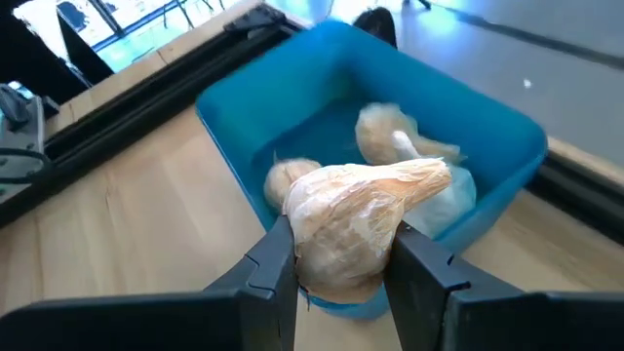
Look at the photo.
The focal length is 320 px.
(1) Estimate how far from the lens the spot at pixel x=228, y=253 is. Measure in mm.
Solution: 223 millimeters
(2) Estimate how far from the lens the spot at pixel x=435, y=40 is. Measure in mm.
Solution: 1710 millimeters
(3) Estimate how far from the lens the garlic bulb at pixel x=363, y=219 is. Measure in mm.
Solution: 86 millimeters
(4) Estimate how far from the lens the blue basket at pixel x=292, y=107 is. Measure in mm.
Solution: 267 millimeters
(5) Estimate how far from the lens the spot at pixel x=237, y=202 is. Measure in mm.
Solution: 248 millimeters
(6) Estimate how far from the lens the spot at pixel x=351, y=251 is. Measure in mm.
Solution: 85 millimeters
